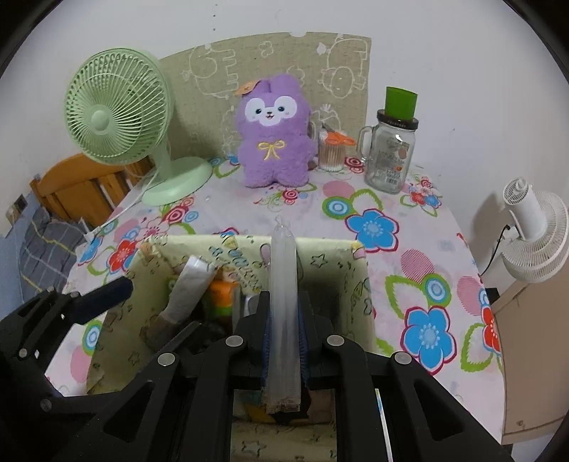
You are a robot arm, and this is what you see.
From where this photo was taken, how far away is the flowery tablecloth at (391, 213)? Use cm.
32.1 cm, roughly.

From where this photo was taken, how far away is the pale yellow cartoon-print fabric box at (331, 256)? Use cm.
17.0 cm, roughly.

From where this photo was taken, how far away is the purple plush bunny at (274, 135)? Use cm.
32.8 cm, roughly.

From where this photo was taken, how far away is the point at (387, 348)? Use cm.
18.8 cm, roughly.

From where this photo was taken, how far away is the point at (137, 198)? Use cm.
38.6 cm, roughly.

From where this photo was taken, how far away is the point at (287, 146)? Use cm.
33.6 cm, roughly.

